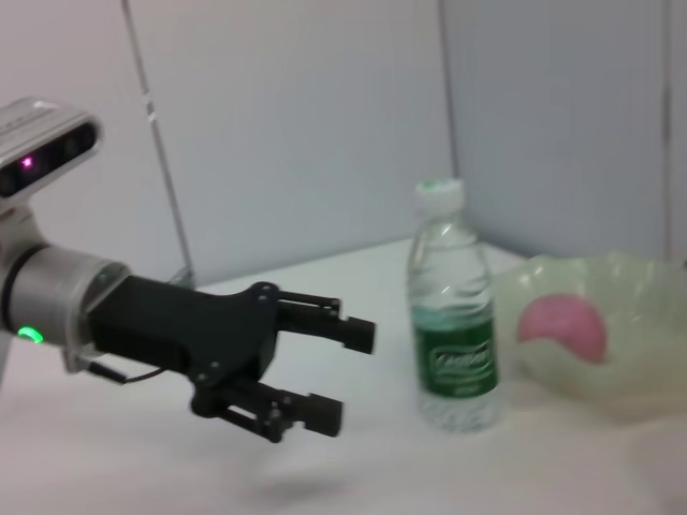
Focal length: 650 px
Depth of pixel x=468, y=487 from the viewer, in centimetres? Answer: 40.8 cm
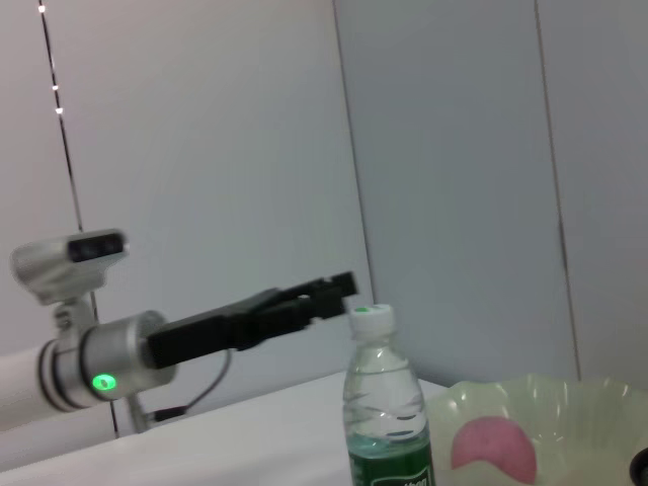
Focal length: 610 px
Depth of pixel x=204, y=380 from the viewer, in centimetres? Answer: 85.1 cm
